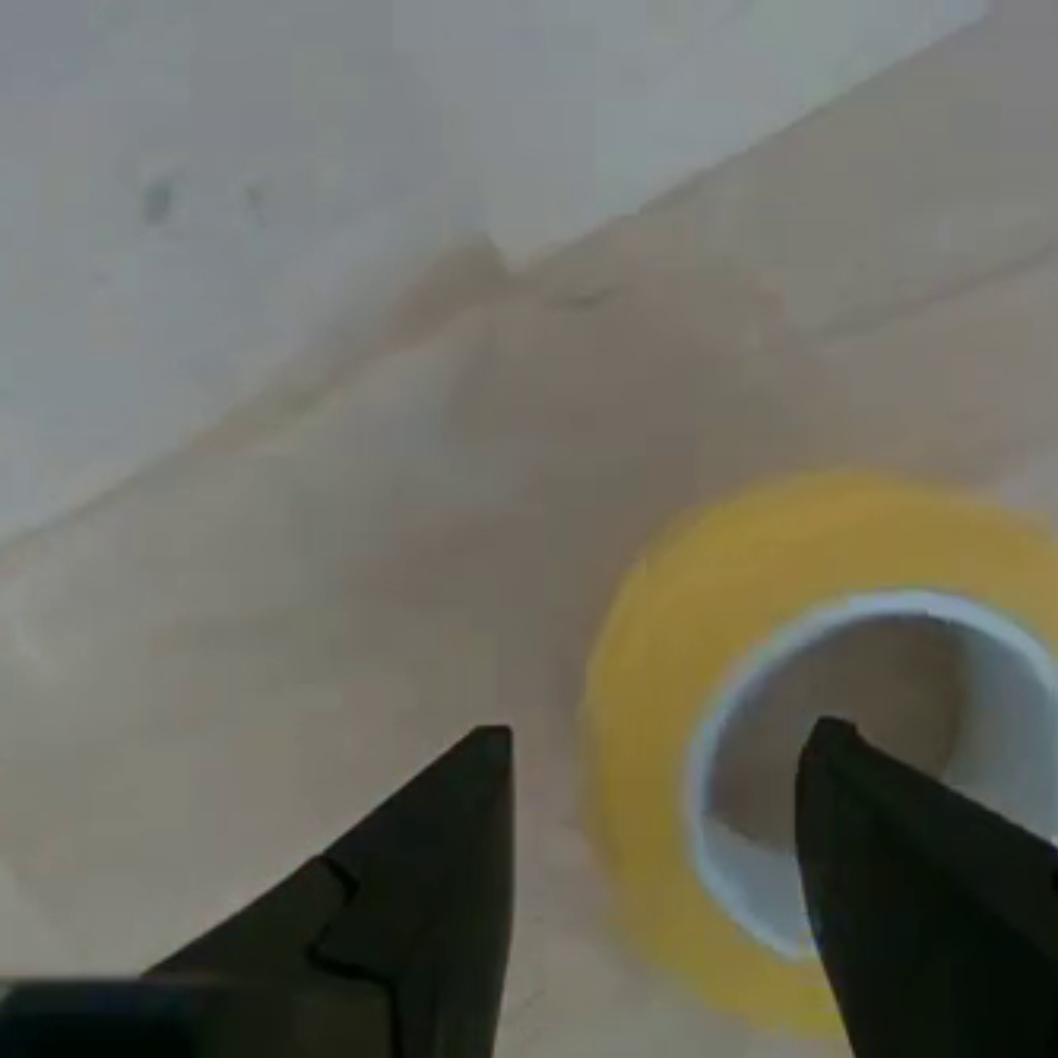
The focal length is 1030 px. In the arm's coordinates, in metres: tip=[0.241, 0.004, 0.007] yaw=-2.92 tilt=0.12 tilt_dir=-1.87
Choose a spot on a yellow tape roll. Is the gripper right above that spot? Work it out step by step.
Yellow tape roll: pixel (638, 745)
Spot straight below the gripper: (647, 760)
Error right in the picture: about -0.002 m
Error up in the picture: about 0.002 m
Picture right, in the arm's axes = (cos(yaw), sin(yaw)) = (cos(-2.92), sin(-2.92)) = (-0.976, -0.220)
Picture up, in the arm's axes = (-sin(yaw), cos(yaw)) = (0.220, -0.976)
Move = error right * picture right + error up * picture up = -0.002 * (-0.976, -0.220) + 0.002 * (0.220, -0.976) = (0.002, -0.002) m
Target = tip + move = (0.241, 0.004) + (0.002, -0.002) = (0.243, 0.002) m
Distance to move = sqrt(0.002^2 + (-0.002)^2) = 0.003 m
Lined up (within 0.02 m)? 0.003 < 0.02, so yes
